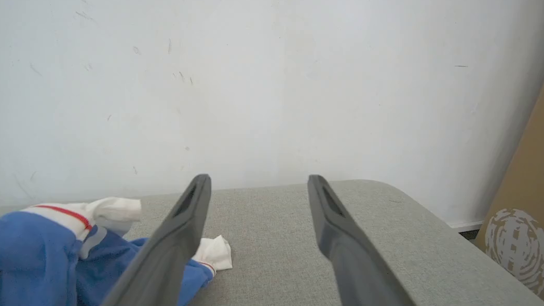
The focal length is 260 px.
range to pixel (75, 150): 21.2 inches
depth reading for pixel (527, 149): 25.6 inches
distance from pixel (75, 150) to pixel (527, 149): 42.5 inches
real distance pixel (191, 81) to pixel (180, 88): 1.1 inches
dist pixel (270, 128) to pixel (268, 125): 0.4 inches
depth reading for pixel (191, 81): 20.6 inches
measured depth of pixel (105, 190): 23.1 inches
